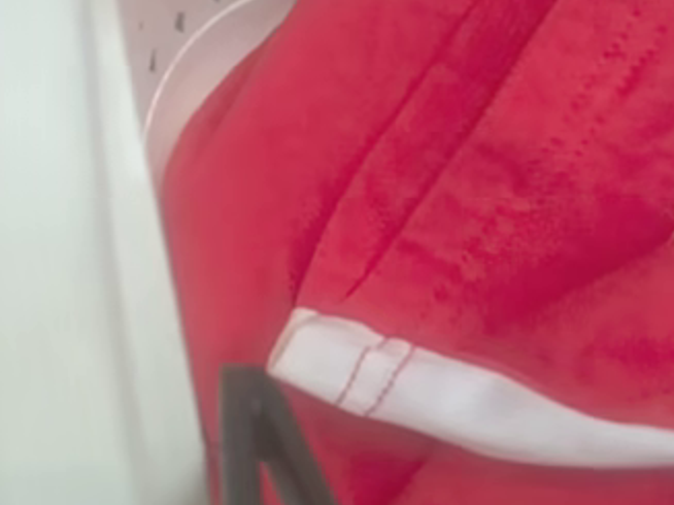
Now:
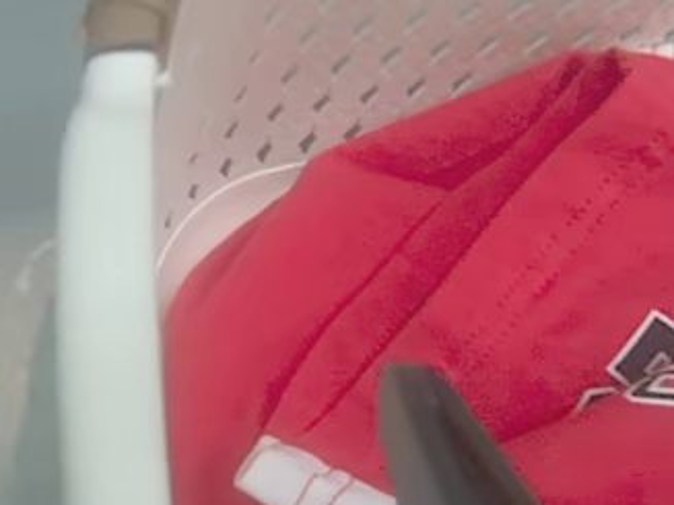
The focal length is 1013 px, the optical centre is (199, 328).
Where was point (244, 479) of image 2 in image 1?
[279, 364]
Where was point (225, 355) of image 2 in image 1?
[237, 219]
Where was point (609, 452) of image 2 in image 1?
out of view
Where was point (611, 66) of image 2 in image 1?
out of view
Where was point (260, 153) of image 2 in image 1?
out of view
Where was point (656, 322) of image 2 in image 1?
out of view
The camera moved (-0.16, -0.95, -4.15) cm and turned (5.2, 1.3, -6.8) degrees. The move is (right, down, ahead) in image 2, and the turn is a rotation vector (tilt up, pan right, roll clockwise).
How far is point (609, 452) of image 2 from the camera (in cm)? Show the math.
In image 1: out of view, so can't triangulate
Depth by eye ≈ 19.8 cm
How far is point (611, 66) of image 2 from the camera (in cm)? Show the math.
In image 1: out of view, so can't triangulate
Depth by eye ≈ 22.1 cm
